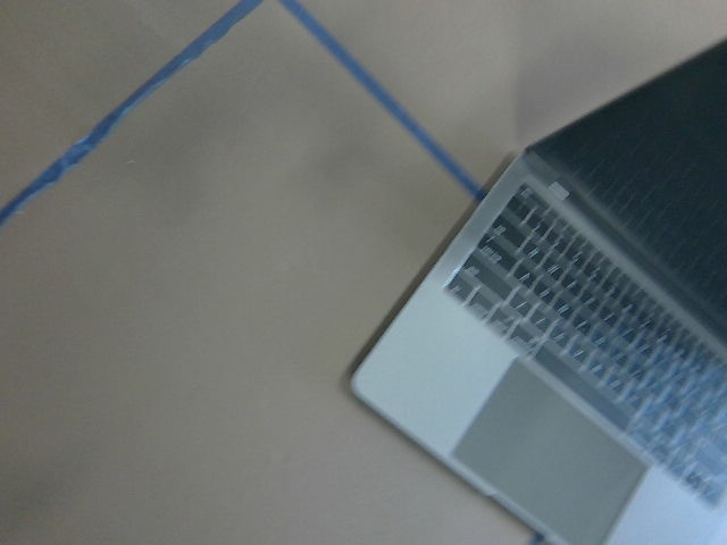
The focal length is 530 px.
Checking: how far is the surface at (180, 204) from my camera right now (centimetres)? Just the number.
34.3

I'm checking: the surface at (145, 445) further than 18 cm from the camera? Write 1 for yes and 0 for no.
1

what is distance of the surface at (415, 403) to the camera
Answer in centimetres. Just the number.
37.0

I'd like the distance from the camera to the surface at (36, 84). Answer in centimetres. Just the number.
32.5

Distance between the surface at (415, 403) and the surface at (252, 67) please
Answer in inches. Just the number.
10.1

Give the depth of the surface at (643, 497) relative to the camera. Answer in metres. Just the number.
0.411

